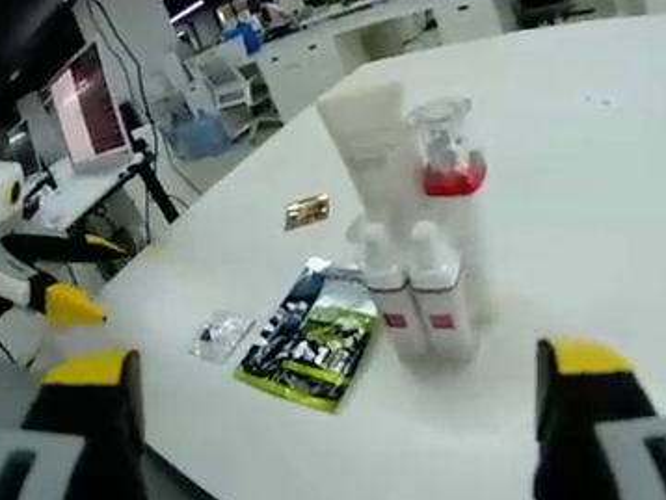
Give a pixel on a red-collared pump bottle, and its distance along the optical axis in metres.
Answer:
(447,170), 0.222 metres

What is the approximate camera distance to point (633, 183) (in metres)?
0.31

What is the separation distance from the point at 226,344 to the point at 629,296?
361 mm

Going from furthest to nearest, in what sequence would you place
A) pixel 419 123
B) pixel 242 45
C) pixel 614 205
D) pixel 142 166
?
pixel 242 45
pixel 142 166
pixel 614 205
pixel 419 123

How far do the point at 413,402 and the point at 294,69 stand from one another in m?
2.89

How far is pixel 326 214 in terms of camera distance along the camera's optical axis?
19.78 inches

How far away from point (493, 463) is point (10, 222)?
0.41 meters

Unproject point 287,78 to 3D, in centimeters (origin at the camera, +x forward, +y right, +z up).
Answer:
(280.8, -36.2, 132.0)

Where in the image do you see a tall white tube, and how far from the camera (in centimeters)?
(367, 145), 23.7 centimeters

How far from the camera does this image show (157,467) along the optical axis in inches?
10.94

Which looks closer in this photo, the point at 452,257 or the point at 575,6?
the point at 452,257

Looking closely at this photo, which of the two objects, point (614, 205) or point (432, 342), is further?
point (614, 205)

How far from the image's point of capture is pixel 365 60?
277.9 centimetres

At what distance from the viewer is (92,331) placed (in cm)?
48.4

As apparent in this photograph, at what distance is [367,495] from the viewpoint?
21.2 centimetres

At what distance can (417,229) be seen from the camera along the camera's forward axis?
214 mm

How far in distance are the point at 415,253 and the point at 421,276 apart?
14 millimetres

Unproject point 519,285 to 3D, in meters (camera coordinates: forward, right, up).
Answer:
(0.294, 0.151, -0.034)

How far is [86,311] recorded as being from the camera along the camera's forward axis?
253mm
